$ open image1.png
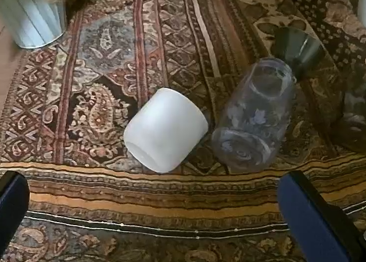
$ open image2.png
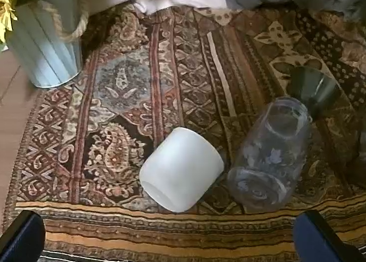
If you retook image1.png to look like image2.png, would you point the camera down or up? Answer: up
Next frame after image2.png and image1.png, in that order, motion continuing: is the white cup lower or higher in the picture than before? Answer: higher
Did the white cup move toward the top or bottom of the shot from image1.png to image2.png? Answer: bottom
